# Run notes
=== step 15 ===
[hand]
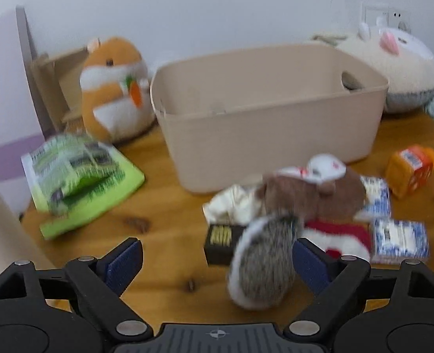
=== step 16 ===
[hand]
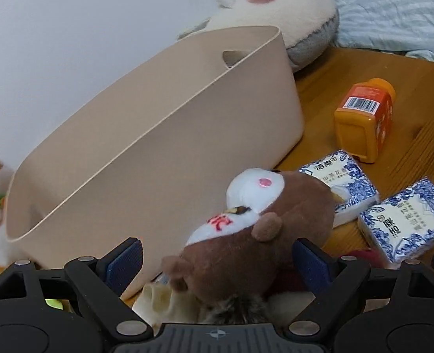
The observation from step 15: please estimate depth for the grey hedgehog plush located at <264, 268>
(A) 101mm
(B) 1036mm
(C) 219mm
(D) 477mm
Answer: (C) 219mm
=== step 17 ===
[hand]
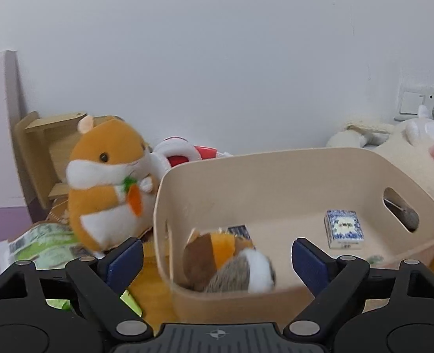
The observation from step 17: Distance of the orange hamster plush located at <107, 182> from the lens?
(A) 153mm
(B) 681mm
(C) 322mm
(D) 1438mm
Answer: (C) 322mm
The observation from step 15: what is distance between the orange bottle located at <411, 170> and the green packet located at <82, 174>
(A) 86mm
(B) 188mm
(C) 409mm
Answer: (C) 409mm
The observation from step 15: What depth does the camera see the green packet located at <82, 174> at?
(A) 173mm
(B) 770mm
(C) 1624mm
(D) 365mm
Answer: (D) 365mm
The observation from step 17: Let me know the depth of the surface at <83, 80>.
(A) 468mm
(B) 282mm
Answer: (A) 468mm
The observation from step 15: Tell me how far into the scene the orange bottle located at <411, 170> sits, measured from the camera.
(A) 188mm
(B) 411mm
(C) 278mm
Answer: (C) 278mm
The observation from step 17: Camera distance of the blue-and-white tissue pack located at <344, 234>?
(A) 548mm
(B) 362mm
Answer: (B) 362mm
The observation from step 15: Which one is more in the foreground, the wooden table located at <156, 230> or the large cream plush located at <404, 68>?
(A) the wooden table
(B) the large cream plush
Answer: (A) the wooden table
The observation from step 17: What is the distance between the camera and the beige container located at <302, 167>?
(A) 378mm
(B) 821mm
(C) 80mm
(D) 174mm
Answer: (A) 378mm
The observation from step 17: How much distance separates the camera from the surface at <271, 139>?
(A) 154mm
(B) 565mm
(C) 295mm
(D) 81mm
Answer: (B) 565mm
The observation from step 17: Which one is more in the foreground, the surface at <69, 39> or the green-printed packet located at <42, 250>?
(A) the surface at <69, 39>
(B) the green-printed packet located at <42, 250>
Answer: (B) the green-printed packet located at <42, 250>
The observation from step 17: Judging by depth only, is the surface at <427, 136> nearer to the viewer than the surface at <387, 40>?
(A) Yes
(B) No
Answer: (A) Yes
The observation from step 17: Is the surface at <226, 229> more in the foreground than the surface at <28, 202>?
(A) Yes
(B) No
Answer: (A) Yes
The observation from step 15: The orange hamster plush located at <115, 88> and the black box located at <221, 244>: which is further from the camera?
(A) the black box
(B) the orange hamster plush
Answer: (B) the orange hamster plush
